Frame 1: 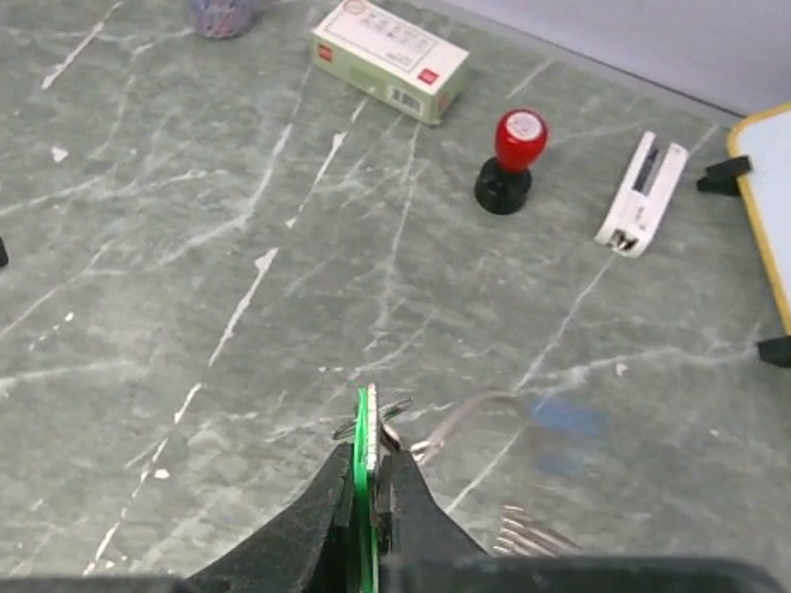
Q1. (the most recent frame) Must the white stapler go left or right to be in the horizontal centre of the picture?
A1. Left.

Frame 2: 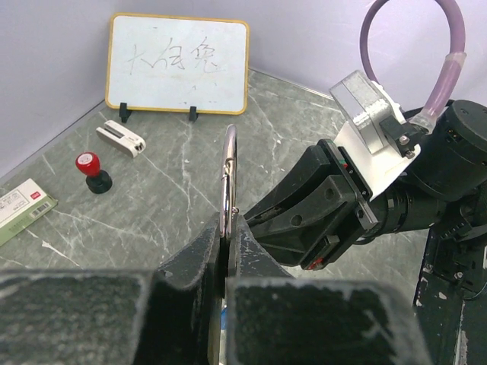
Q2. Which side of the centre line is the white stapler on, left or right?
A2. Left.

